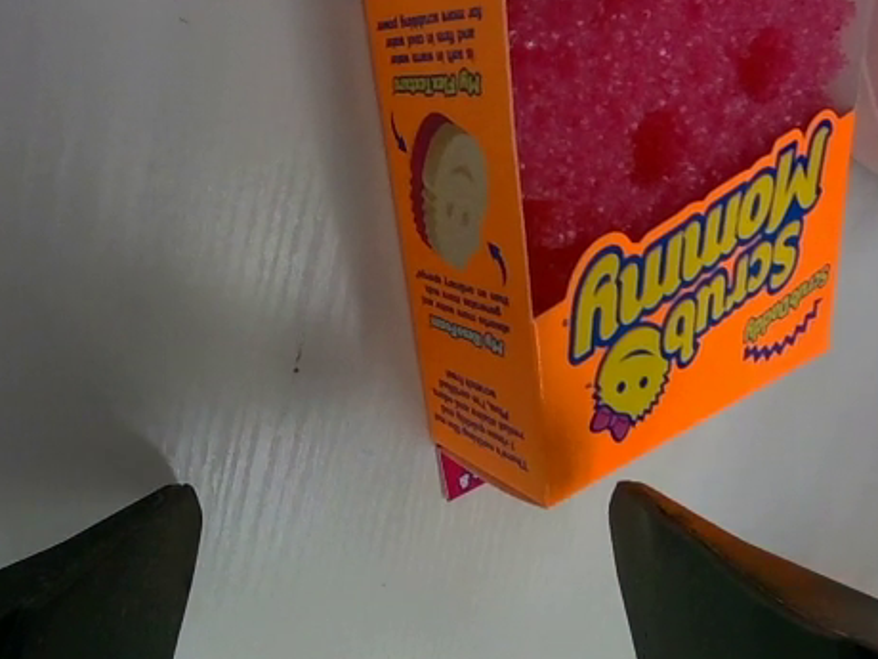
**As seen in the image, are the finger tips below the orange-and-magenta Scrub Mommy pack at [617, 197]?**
Yes.

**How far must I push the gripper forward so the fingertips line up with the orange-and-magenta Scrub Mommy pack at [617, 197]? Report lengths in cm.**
3.8 cm.

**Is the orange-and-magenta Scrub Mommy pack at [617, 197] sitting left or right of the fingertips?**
Right.

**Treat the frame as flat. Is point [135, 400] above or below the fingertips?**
Above.

